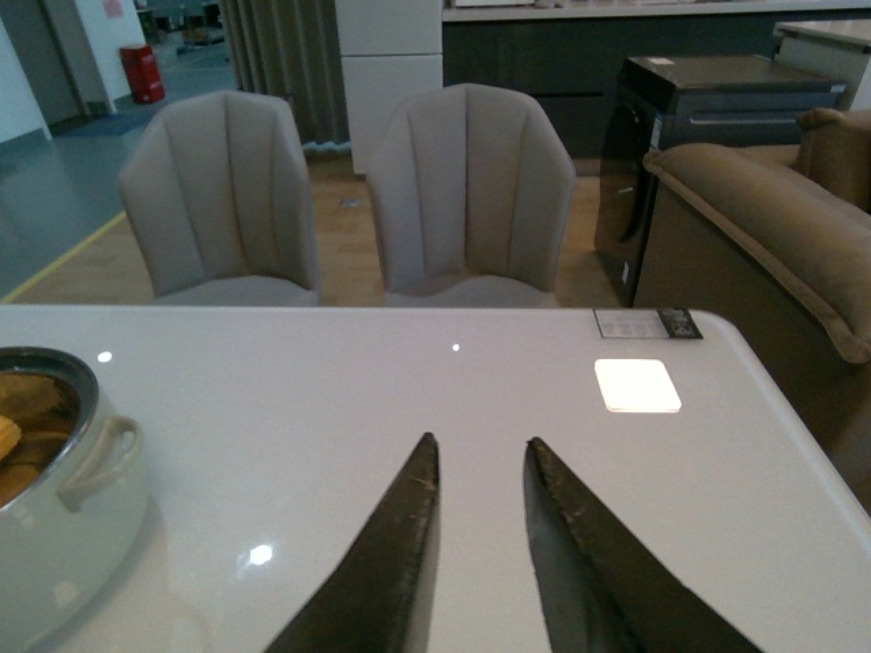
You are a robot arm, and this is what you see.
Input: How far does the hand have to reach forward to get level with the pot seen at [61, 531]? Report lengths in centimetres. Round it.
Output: The pot seen at [61, 531] is 17 centimetres ahead.
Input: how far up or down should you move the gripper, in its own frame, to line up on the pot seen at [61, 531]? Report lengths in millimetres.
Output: It's 233 millimetres down.
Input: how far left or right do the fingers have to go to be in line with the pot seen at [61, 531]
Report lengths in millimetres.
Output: 265 millimetres to the left.
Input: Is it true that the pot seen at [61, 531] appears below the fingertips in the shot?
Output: Yes.
